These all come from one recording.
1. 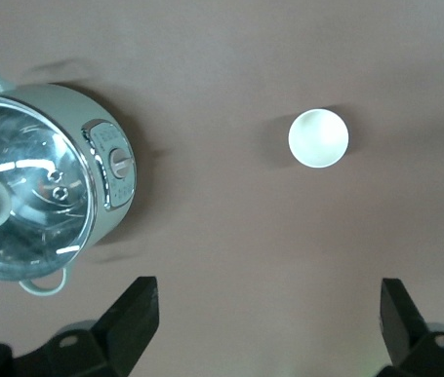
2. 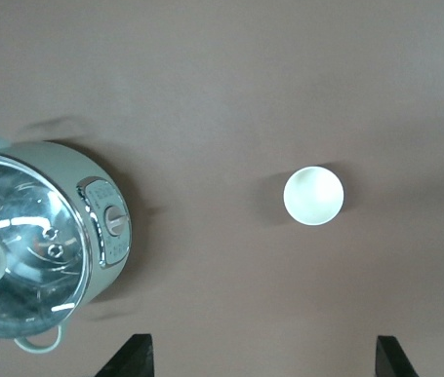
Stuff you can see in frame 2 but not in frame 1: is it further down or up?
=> up
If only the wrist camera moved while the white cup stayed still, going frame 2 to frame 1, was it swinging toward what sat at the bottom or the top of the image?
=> the bottom
